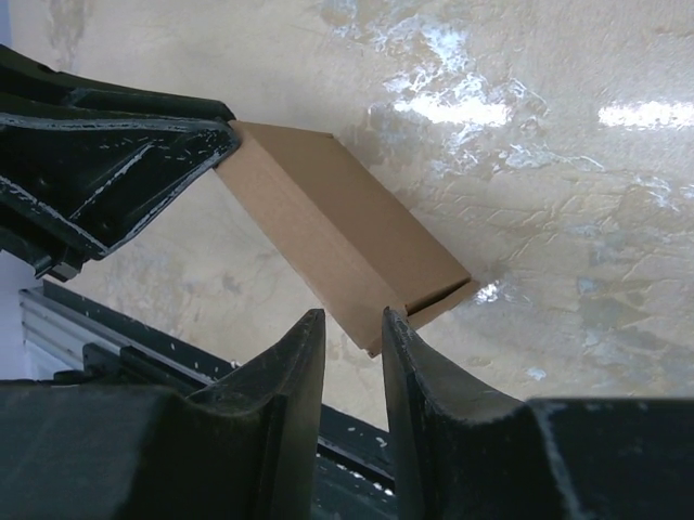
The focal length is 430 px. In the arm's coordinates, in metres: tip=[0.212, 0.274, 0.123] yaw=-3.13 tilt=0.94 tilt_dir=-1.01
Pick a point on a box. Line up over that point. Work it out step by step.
Box: pixel (362, 254)
Spot straight below the gripper: (450, 286)
Error right in the image ≈ -0.014 m
Error up in the image ≈ 0.020 m
Image right, in the arm's axes = (cos(yaw), sin(yaw)) = (cos(-3.13), sin(-3.13)) = (-1.000, -0.012)
Image up, in the arm's axes = (-sin(yaw), cos(yaw)) = (0.012, -1.000)
Move = error right · image right + error up · image up = -0.014 · (-1.000, -0.012) + 0.020 · (0.012, -1.000) = (0.014, -0.020) m
Target = tip + move = (0.212, 0.274) + (0.014, -0.020) = (0.226, 0.254) m
Distance to move = √(0.014² + (-0.020)²) = 0.024 m
Lined up already (within 0.02 m)? 0.024 ≥ 0.02, so no
